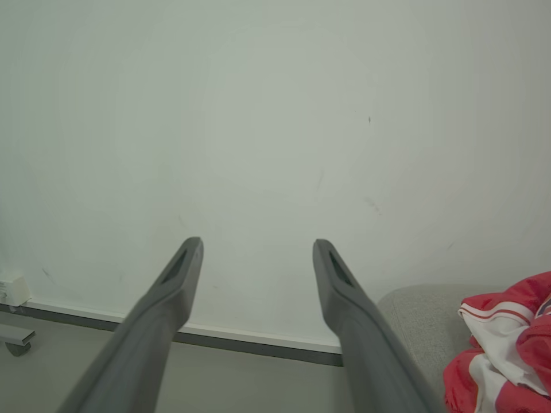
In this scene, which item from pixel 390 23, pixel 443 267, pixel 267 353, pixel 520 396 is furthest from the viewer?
pixel 267 353

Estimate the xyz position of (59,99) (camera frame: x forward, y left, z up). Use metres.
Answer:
(0.622, 0.498, 0.248)

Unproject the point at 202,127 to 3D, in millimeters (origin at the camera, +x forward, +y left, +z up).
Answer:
(588, 155, 164)

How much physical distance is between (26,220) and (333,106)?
2.833ft

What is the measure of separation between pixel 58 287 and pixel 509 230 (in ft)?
3.791

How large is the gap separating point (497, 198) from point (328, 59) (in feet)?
1.331

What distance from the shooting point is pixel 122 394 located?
5.2 cm

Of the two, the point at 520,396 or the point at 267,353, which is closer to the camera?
the point at 520,396

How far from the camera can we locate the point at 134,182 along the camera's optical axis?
647 millimetres

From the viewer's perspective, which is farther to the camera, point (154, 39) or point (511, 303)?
point (154, 39)

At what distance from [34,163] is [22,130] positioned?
0.082 meters

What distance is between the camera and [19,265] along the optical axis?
30.96 inches

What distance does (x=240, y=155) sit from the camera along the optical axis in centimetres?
59.1

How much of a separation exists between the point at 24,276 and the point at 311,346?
89.3 centimetres

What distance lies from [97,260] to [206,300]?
1.068 feet

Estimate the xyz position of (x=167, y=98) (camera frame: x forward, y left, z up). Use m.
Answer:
(0.585, 0.226, 0.224)

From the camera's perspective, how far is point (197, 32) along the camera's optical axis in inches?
21.32

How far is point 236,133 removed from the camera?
58.1 cm

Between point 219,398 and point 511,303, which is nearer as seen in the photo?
point 511,303

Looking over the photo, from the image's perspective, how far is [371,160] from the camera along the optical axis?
55.3 cm

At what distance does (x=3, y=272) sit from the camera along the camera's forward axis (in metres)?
0.806

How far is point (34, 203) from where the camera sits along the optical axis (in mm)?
713

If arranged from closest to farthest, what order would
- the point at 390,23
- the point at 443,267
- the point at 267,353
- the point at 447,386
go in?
the point at 447,386 < the point at 390,23 < the point at 443,267 < the point at 267,353
